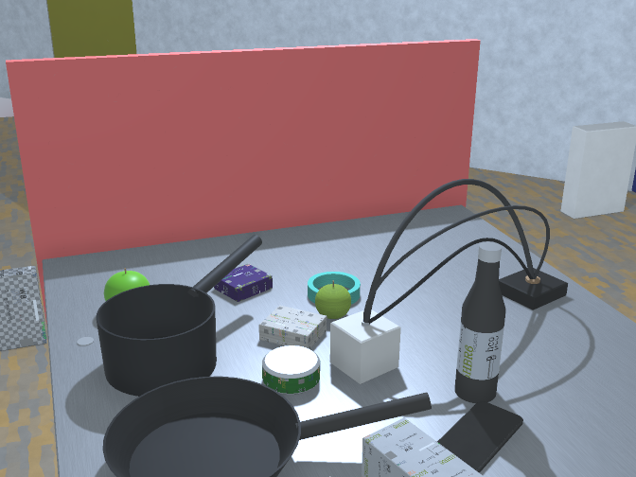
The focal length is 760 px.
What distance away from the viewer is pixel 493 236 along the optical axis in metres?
1.628

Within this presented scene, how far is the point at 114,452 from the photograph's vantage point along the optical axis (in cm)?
93.2

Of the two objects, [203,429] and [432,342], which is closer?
[203,429]

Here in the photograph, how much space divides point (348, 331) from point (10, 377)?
5.070 ft

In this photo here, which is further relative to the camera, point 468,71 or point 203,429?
point 468,71

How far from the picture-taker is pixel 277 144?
158.4 cm

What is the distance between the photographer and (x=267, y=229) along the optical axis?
1651 mm

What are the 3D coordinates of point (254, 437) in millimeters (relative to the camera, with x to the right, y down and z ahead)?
(-83, 260, 999)

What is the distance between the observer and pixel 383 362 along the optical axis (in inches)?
44.50

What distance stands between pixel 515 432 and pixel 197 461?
418 mm

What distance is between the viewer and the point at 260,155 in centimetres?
158.1

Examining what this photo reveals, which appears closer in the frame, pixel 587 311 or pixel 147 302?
pixel 147 302

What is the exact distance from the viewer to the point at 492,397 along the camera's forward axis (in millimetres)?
1078

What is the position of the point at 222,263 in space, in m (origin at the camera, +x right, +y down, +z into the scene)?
(-0.154, 0.041, 1.243)

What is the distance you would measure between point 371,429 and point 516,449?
0.627ft

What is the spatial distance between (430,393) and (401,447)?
0.262 m

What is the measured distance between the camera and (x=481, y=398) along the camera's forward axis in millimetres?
1070
